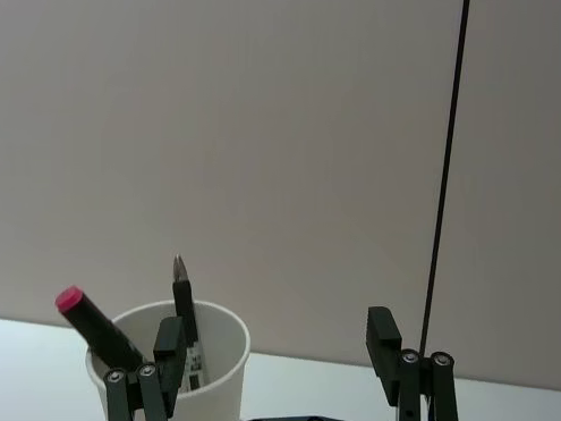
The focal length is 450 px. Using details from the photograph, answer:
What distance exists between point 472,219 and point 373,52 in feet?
0.479

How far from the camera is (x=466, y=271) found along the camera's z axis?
360 millimetres

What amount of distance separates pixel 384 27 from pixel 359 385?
280 millimetres

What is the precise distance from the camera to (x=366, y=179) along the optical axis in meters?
0.348

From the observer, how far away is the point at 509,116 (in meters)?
0.311

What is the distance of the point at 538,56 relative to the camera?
294 mm

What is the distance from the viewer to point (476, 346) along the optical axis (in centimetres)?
38.3

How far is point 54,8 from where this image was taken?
342 millimetres

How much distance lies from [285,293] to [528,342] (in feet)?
0.668

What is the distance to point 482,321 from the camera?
373 mm

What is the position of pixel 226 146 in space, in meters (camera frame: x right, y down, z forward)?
(-0.044, -0.052, 0.359)

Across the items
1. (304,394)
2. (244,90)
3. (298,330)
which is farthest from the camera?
(298,330)

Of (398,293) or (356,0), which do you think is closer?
(356,0)

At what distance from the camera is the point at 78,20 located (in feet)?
1.122

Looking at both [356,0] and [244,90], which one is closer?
[356,0]

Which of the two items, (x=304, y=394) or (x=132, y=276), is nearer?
(x=304, y=394)

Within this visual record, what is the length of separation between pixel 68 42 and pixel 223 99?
137 mm

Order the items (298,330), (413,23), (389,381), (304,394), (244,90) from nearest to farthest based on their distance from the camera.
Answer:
1. (389,381)
2. (413,23)
3. (244,90)
4. (304,394)
5. (298,330)

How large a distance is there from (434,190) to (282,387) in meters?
0.201

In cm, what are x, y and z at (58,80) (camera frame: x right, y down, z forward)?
(-18.7, -11.0, 36.4)

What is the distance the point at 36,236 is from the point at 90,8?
0.223 m

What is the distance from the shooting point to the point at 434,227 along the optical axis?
1.155 feet

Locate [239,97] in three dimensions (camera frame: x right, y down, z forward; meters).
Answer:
(-0.032, -0.088, 0.342)
